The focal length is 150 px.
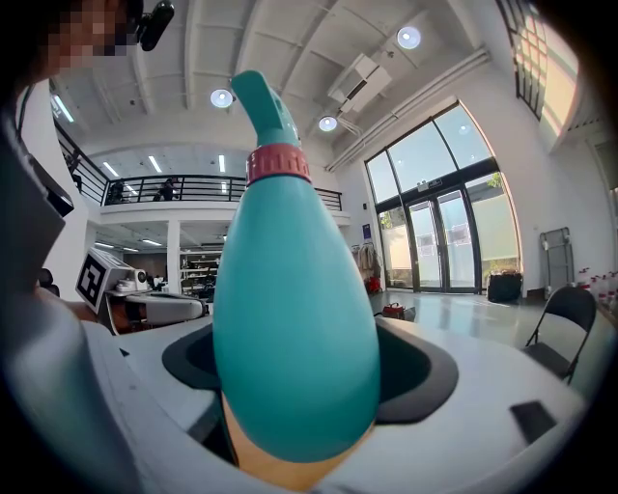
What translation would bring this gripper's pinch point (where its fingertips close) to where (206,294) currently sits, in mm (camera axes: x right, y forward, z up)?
(-2278, 2775, -1048)

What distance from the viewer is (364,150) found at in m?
3.874

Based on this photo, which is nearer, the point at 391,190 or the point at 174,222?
the point at 174,222

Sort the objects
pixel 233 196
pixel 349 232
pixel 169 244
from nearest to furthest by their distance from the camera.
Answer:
pixel 169 244, pixel 233 196, pixel 349 232

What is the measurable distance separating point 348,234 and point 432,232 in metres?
2.495

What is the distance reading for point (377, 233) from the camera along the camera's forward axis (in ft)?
12.772

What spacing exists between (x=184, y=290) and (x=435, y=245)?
18.647ft

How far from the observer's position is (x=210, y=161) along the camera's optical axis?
4539 millimetres

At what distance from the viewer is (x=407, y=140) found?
2.893m

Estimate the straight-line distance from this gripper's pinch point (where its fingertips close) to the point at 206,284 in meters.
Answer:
3.499

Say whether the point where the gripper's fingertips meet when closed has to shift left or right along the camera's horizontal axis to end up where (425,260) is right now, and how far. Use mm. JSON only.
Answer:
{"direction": "right", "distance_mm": 2826}

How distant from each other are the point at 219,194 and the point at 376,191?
4374mm

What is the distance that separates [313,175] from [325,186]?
587 millimetres

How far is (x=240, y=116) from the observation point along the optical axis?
130.14 inches

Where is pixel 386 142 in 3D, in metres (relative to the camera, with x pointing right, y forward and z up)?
(2.269, 3.289, 2.944)

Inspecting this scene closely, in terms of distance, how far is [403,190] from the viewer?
128.73 inches

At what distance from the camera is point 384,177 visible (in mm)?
3702

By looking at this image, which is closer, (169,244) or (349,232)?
(169,244)

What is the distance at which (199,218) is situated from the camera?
2.783 m

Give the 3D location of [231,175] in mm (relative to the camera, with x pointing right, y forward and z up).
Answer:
(-3237, 5565, 3110)

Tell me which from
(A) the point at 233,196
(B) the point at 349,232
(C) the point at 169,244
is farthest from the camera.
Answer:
(B) the point at 349,232

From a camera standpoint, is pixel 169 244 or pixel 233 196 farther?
pixel 233 196

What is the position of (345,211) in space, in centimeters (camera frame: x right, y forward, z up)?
(132.8, 479.5, 119.0)

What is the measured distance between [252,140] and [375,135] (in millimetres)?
3536

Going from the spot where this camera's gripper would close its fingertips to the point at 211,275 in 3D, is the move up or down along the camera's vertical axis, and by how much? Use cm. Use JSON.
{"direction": "down", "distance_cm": 59.8}

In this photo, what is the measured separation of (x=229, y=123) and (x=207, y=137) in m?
0.766

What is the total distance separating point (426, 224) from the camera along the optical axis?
9.312ft
